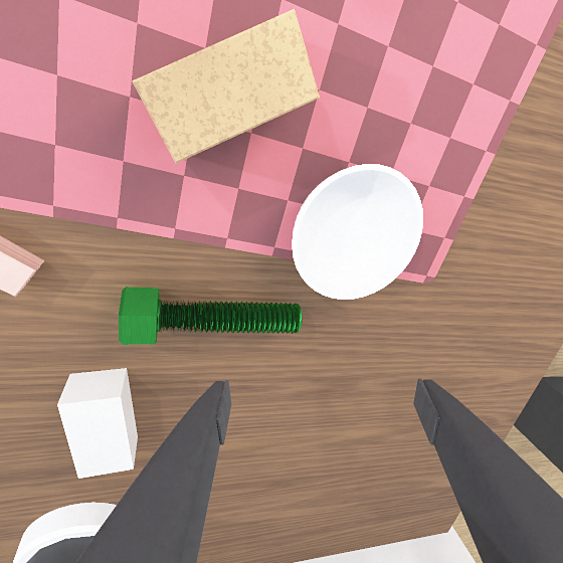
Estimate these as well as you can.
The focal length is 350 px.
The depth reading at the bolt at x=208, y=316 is 203 mm.
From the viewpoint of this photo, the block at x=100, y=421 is 212 mm away.
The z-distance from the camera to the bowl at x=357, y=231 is 223 mm.
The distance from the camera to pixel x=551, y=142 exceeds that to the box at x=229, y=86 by 97 mm.
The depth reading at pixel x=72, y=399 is 204 mm.
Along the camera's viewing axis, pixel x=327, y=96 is 187 mm out.
